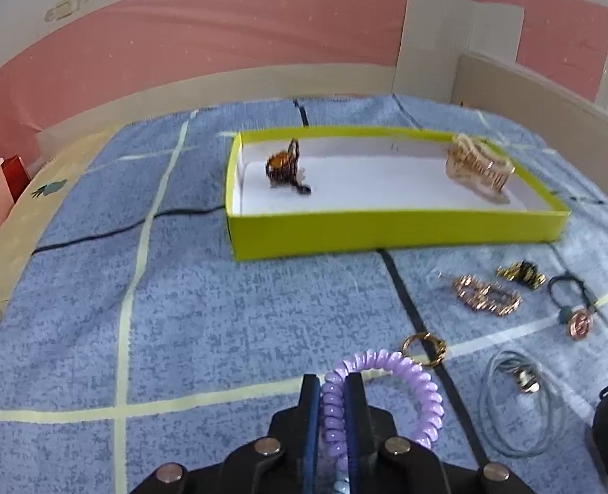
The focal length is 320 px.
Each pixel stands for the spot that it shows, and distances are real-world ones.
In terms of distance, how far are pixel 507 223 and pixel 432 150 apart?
5.81 inches

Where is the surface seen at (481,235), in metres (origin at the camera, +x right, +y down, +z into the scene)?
(0.128, -0.012, 0.207)

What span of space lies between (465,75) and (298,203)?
56.37 inches

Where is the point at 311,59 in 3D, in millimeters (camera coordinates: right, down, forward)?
(13, -813, 1206)

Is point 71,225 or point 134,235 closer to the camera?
point 134,235

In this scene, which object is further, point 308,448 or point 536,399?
point 536,399

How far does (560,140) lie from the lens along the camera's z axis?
755mm

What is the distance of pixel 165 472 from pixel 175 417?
0.076 metres

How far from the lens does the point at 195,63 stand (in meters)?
1.135

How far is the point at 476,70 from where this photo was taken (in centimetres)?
111.1

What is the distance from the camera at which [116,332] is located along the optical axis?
0.513 feet

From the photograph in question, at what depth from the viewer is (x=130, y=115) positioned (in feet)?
3.965

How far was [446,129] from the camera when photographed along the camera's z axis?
423 millimetres

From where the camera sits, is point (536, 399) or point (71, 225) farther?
point (71, 225)

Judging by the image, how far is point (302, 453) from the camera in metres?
0.066

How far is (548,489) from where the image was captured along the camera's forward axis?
0.267ft

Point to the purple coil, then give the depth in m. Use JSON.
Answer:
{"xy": [387, 385], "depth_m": 0.133}

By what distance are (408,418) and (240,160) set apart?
24.7cm
